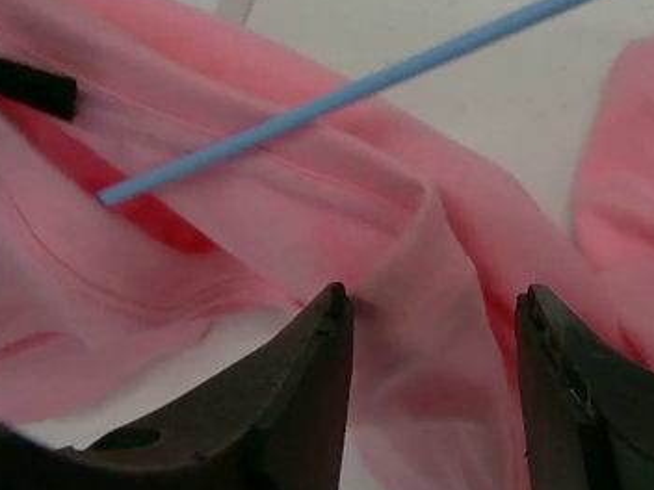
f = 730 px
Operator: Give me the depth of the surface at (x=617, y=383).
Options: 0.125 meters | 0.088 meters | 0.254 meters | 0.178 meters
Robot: 0.088 meters
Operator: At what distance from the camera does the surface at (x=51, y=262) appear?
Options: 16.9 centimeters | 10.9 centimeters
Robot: 16.9 centimeters
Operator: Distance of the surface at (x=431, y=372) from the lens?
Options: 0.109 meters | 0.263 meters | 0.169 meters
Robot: 0.169 meters
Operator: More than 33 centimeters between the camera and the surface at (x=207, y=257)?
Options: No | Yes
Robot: No
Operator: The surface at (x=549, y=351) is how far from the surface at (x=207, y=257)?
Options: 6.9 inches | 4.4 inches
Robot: 4.4 inches
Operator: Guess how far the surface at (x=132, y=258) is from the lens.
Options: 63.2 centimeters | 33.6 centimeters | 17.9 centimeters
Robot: 17.9 centimeters
